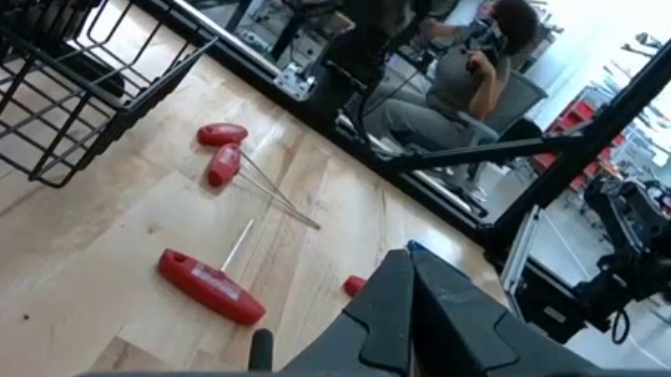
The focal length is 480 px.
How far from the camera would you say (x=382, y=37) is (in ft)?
2.21

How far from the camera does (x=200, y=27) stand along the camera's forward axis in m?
0.74

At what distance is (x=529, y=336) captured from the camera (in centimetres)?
6.5

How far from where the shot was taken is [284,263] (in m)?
0.41

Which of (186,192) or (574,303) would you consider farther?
(574,303)

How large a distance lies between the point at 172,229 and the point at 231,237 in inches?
2.04

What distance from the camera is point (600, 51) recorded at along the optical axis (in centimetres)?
387.0

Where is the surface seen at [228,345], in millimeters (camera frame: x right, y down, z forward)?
(-67, 99, 305)

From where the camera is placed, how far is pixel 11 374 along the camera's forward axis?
0.22 metres

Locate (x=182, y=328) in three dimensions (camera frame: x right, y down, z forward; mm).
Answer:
(-91, 85, 294)

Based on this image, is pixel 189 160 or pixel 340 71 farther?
pixel 340 71

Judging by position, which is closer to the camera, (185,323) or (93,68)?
(185,323)

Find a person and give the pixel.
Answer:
[476, 62]

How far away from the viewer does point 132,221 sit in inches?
13.49

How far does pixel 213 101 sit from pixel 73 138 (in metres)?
0.24

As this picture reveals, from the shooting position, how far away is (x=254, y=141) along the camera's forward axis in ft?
1.89

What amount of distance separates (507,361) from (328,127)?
27.51 inches

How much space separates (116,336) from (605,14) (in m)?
4.55
